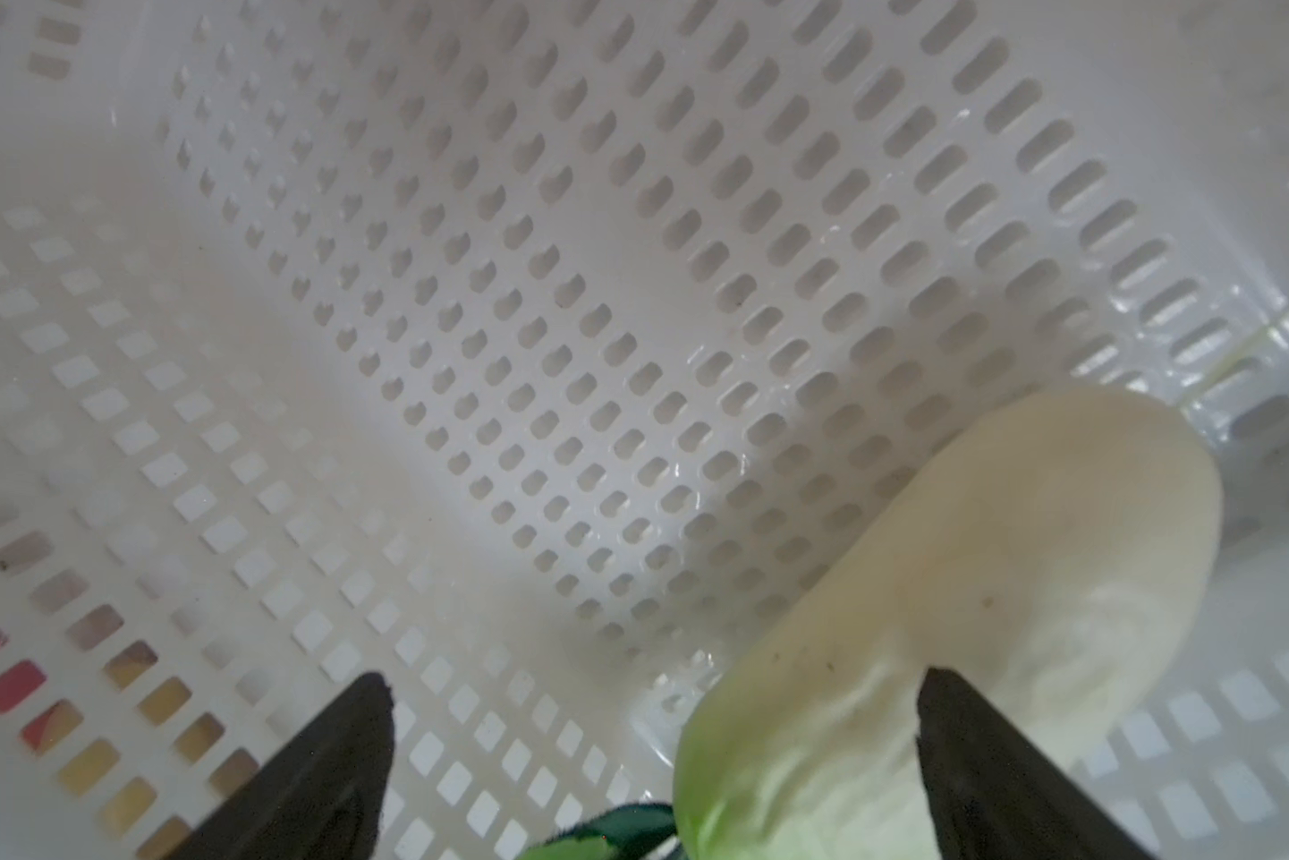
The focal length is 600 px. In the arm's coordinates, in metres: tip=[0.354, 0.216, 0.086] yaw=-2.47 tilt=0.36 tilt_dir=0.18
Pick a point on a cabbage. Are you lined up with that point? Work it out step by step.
Cabbage: at (986, 611)
Spot straight below the gripper: (735, 487)
Offset right in the image ≈ 0.051 m
Offset up in the image ≈ 0.007 m, ignoring height (the point only appears below the landing spot because of the viewpoint)
Image right, in the arm's axes = (cos(yaw), sin(yaw)) = (cos(-2.47), sin(-2.47)) = (-0.783, -0.622)
Image up, in the arm's axes = (-sin(yaw), cos(yaw)) = (0.622, -0.783)
Move = offset right * image right + offset up * image up = 0.051 * (-0.783, -0.622) + 0.007 * (0.622, -0.783) = (-0.036, -0.037) m
New position = tip + move = (0.354, 0.216) + (-0.036, -0.037) = (0.318, 0.179) m
Distance to move = sqrt((-0.036)^2 + (-0.037)^2) = 0.052 m
Lined up (within 0.02 m)? 0.052 >= 0.02, so no
